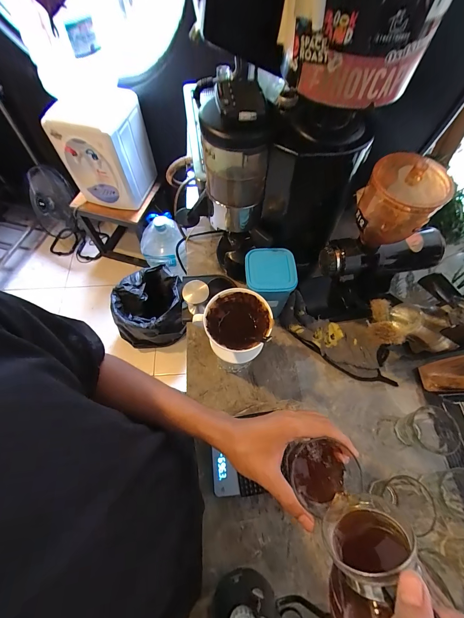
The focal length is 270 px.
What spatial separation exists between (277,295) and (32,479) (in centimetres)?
44.6

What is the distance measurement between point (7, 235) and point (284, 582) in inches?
87.74

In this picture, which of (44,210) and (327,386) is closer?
(327,386)

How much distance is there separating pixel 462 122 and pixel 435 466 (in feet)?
2.801

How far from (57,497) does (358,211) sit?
1.565 feet

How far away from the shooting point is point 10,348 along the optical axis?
209 mm

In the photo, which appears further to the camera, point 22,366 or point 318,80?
point 318,80

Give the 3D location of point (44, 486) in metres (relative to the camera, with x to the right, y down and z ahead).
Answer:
(-0.116, 0.110, 0.170)

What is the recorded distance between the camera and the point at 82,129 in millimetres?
1008

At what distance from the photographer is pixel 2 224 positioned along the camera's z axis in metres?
1.777

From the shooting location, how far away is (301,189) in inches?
18.96

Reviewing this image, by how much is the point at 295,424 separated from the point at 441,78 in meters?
0.686

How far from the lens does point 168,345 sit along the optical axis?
1.573 meters

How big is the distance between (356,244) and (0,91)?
161.8cm

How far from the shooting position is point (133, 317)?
1.348 metres

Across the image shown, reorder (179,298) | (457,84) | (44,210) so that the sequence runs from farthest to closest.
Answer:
(44,210) → (179,298) → (457,84)

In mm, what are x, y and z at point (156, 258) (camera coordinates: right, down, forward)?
(-395, -260, 1423)

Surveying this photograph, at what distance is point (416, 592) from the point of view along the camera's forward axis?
186 mm

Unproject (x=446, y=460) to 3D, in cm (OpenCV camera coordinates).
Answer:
(40.3, 28.5, 51.5)

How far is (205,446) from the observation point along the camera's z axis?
523 millimetres

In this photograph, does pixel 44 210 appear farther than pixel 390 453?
Yes

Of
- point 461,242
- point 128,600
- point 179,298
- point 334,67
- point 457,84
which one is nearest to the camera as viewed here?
point 128,600

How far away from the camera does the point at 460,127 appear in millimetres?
743
